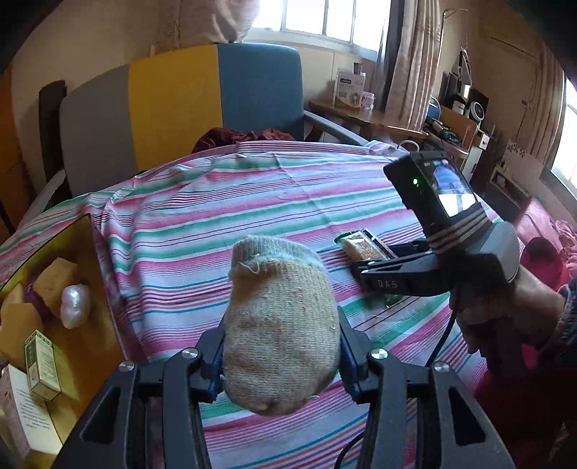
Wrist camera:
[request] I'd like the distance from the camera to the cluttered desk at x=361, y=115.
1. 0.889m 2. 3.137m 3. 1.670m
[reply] 1
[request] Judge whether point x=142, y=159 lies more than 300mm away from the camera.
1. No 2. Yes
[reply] 2
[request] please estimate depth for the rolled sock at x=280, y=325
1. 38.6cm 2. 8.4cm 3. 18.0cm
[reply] 2
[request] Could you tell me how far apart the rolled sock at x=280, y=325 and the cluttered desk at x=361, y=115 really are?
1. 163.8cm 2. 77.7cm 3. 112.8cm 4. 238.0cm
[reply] 3
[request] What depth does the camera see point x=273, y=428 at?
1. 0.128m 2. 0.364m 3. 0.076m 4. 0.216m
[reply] 1
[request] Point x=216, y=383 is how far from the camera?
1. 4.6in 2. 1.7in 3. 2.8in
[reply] 3
